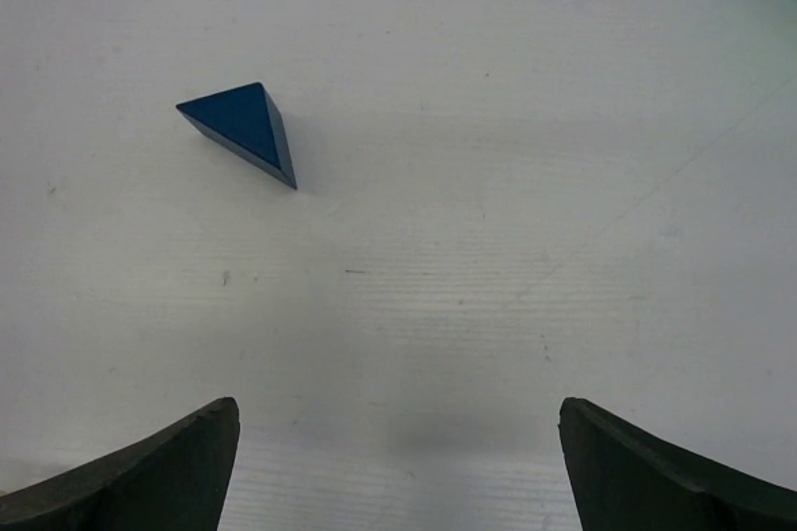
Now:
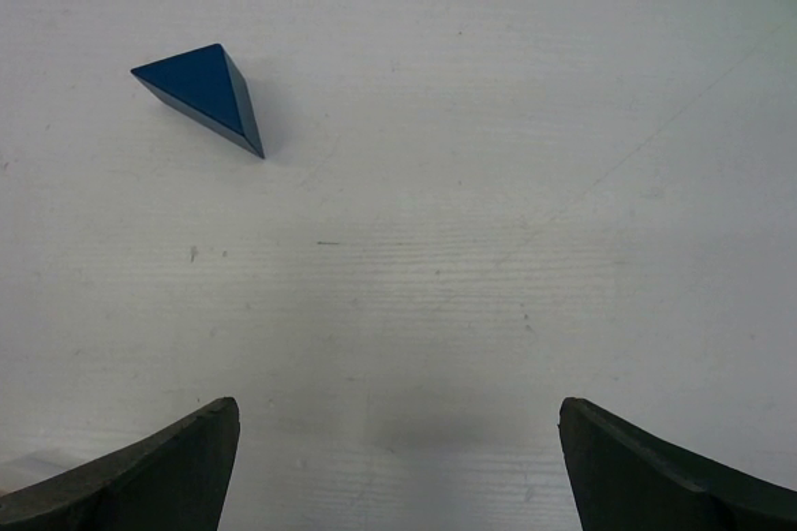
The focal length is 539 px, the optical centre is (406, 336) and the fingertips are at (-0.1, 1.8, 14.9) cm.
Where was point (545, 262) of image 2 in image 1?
[565, 295]
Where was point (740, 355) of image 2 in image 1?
[755, 390]
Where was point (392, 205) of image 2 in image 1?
[418, 236]
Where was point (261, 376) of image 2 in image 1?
[286, 398]
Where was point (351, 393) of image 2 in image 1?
[373, 418]
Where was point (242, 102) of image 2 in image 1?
[279, 137]
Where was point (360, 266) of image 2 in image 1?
[386, 295]
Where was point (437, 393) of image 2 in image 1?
[457, 420]
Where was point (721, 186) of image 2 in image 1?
[737, 226]
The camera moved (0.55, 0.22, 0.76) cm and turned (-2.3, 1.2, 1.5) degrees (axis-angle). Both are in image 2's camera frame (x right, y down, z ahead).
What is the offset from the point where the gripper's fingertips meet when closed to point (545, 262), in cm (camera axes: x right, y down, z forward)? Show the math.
Match in image 1: (565, 295)
Lens distortion: small
Corrected for the turn = (565, 295) rotated by (2.3, -1.2, -1.5) degrees = (552, 269)
Shift in x = 552 − 545 = 7 px, too small to triangulate
Estimated depth ≈ 23.7 cm
Right of the camera = (x − centre x) × depth / focal length = (545 − 406) × 23.7 / 539 = 6.1 cm
Down from the camera = (y − centre y) × depth / focal length = (262 − 336) × 23.7 / 539 = -3.3 cm
From the fingertips = (right, down, depth) − fingertips = (6.1, -3.3, 23.7) − (-0.1, 1.8, 14.9) = (6.2, -5.1, 8.8) cm
Would closing now pinch that exact spot? no
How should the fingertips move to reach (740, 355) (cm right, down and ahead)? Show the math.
Match in image 1: (755, 390)
Lens distortion: small
Corrected for the turn = (755, 390) rotated by (2.3, -1.2, -1.5) degrees = (739, 359)
Shift in y = 359 − 355 = 4 px, too small to triangulate
Estimated depth ≈ 23.3 cm
Right of the camera ≈ 14.6 cm
Down from the camera ≈ 0.9 cm
From the fingertips = (right, down, depth) − fingertips = (14.6, 0.9, 23.3) − (-0.1, 1.8, 14.9) = (14.7, -0.9, 8.4) cm
Would closing now pinch that exact spot? no
